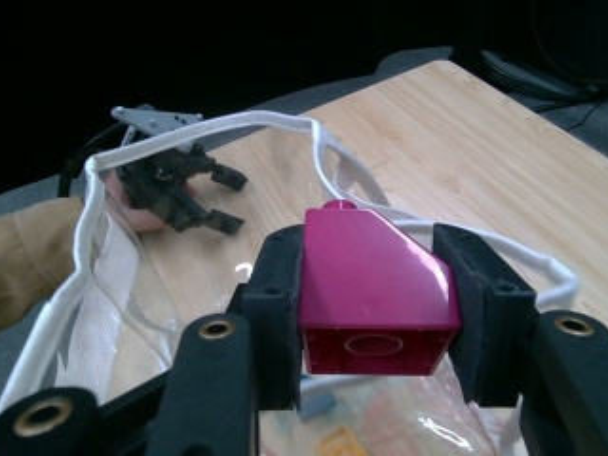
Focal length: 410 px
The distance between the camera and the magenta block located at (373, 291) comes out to 3.5 in.
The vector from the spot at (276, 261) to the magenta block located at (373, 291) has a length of 0.9 in.
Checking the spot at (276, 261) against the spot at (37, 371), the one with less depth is the spot at (276, 261).
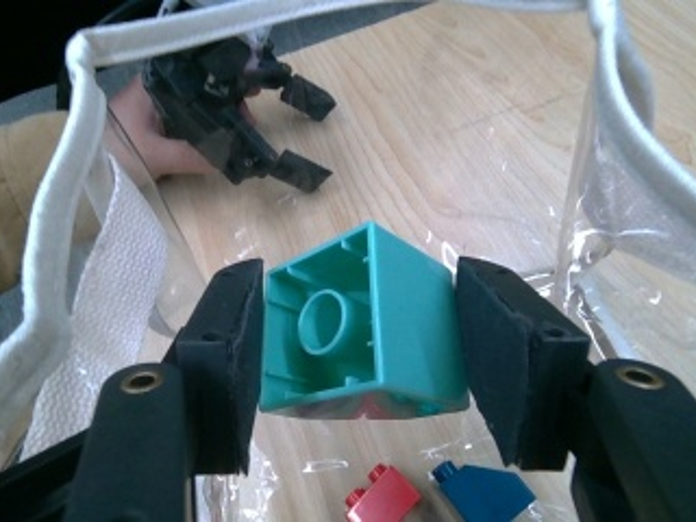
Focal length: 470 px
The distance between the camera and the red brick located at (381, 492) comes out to 8.9 in.
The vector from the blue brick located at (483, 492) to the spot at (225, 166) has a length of 9.0 in.
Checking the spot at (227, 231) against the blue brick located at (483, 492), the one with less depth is the blue brick located at (483, 492).
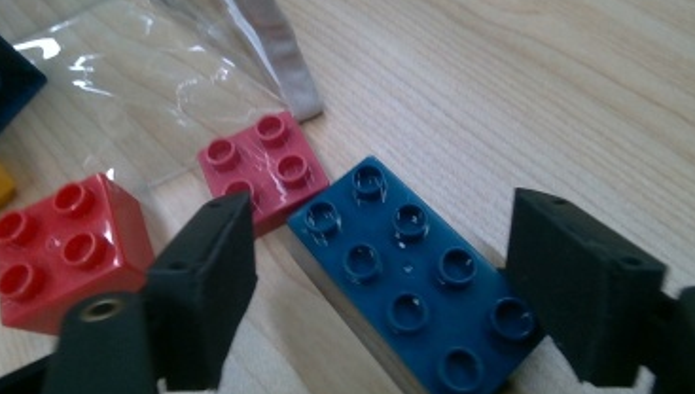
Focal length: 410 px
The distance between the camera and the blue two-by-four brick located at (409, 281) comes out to 3.9 in.
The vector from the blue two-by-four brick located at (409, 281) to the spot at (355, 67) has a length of 3.2 in.
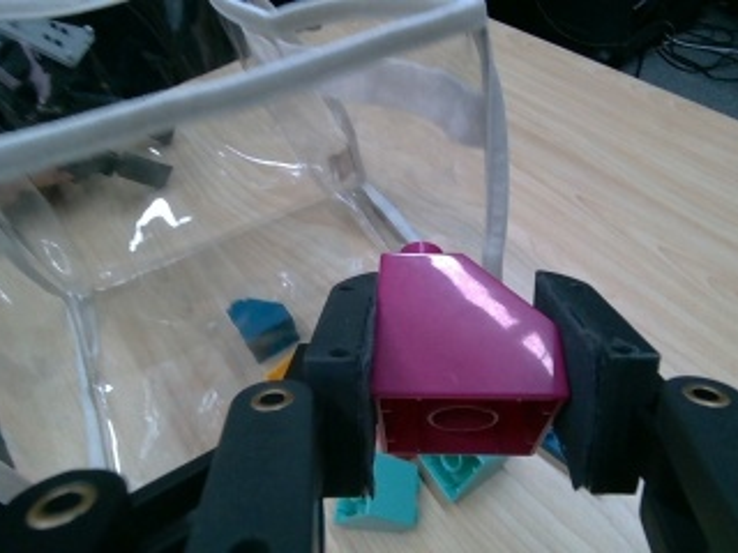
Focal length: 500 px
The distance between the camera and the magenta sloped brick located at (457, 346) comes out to 3.6 in.
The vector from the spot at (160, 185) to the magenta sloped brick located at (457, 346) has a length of 16.9 in.
